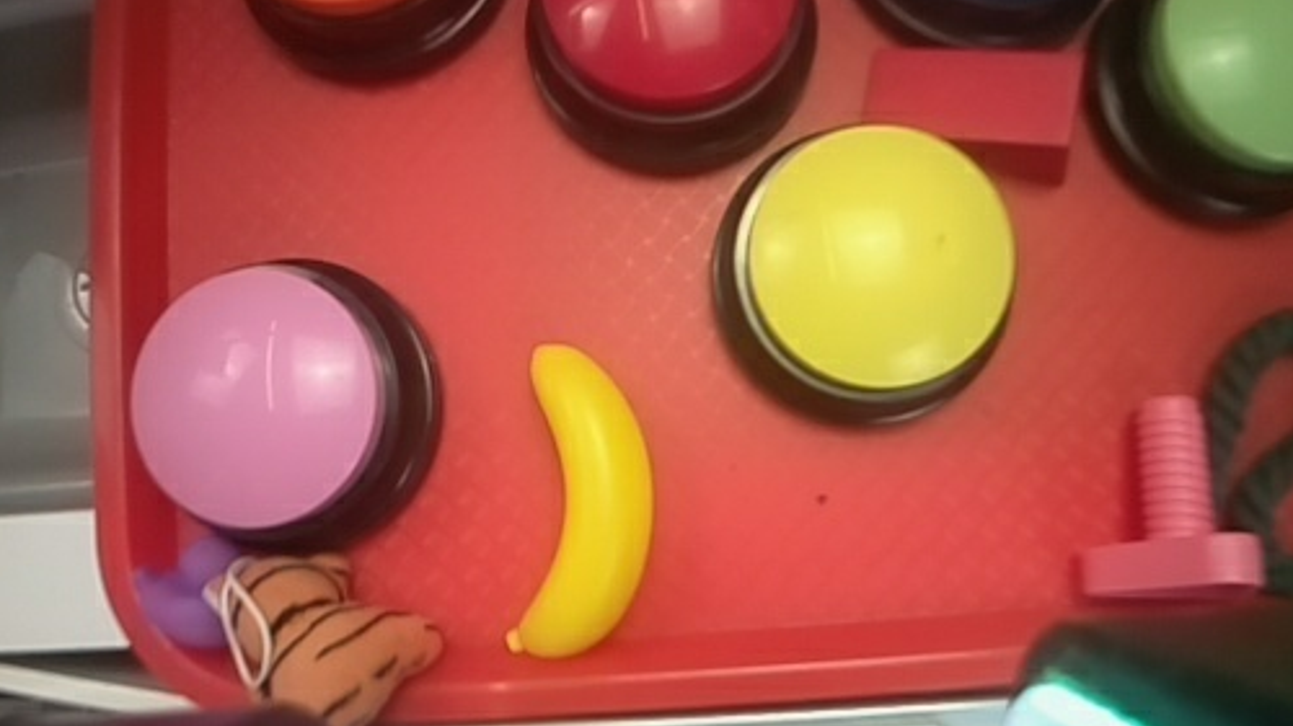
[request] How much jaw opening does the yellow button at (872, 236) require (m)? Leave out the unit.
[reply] 0.073
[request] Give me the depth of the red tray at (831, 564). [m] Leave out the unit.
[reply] 0.252
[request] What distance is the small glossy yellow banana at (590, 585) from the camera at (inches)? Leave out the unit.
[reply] 9.2
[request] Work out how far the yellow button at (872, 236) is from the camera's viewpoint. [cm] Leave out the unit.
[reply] 22.2
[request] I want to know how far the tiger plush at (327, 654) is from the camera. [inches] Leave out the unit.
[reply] 8.5
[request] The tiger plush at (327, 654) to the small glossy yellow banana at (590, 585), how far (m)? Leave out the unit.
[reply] 0.070
